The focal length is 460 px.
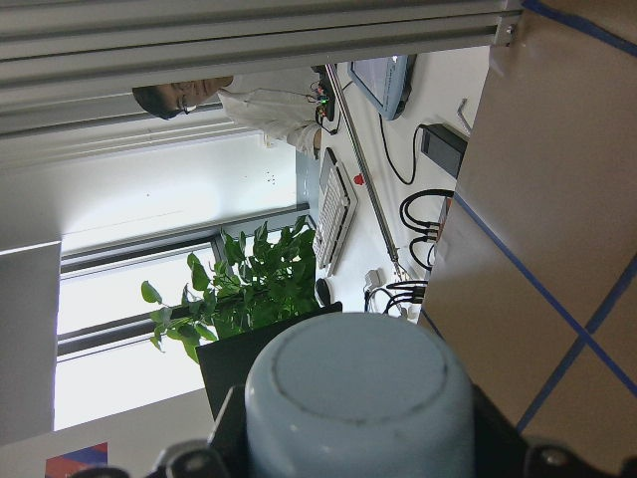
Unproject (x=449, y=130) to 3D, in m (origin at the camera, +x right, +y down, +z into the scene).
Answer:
(0.198, -0.166, 0.712)

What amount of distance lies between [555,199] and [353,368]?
407 mm

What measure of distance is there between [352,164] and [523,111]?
0.666 m

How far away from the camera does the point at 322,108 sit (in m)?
1.190

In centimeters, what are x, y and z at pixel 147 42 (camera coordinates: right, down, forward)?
(-12.6, -14.4, 33.8)

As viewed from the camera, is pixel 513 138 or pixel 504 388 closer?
pixel 513 138

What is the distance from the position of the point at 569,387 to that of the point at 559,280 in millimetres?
119

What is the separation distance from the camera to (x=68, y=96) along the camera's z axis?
0.345m

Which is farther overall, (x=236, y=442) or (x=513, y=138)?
(x=513, y=138)

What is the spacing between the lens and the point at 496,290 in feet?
1.890

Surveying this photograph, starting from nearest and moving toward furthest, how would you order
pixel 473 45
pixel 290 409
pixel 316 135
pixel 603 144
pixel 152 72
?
pixel 290 409 → pixel 152 72 → pixel 603 144 → pixel 473 45 → pixel 316 135

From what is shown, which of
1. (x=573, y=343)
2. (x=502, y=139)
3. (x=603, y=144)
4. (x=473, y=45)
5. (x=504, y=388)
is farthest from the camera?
(x=504, y=388)

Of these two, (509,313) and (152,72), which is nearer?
(152,72)

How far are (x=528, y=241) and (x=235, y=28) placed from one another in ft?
1.198

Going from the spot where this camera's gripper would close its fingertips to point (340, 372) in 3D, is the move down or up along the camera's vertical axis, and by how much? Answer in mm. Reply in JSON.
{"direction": "up", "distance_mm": 23}

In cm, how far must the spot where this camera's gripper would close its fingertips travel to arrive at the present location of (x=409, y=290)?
72.7

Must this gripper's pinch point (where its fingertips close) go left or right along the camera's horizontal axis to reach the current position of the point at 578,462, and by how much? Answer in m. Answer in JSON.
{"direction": "right", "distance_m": 0.047}

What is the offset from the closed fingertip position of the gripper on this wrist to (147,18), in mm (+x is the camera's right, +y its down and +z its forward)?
(-136, -216, 172)

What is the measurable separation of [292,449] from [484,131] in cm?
49.7

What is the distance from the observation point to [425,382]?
114 mm

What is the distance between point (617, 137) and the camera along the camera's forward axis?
1.235 feet

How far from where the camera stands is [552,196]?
0.455 meters

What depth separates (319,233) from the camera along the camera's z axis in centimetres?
143.9

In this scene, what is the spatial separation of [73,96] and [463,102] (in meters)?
0.517

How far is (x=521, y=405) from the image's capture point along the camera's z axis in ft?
1.901

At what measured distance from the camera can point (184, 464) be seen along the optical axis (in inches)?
4.15

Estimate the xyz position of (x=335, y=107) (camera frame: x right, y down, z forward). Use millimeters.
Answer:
(38, -327, 1147)
